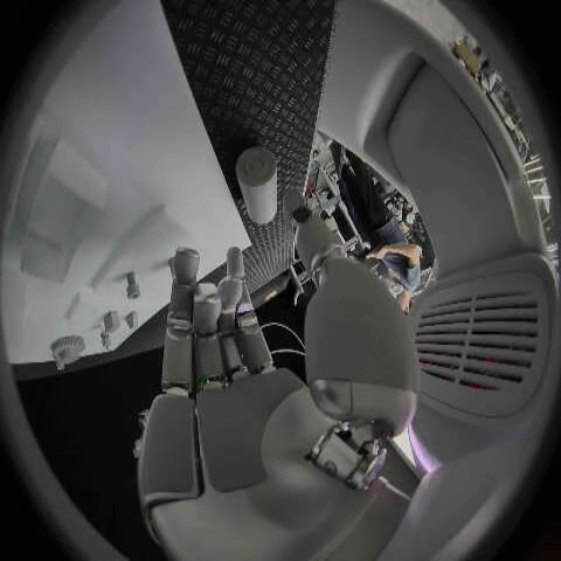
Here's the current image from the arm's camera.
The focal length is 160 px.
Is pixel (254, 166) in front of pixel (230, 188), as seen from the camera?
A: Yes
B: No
A
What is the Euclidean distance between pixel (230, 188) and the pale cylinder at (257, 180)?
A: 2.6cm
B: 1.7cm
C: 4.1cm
C
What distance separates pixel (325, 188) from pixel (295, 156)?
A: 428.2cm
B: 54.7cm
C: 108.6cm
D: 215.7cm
D
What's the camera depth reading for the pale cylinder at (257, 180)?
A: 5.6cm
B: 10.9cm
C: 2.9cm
B
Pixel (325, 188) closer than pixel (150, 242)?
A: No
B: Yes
A
